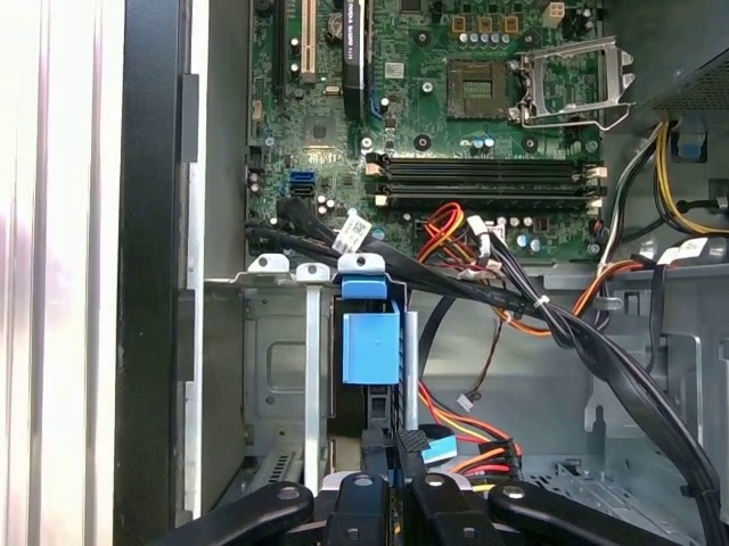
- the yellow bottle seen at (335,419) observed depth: Not in the image
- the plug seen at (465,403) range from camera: 12.6 in
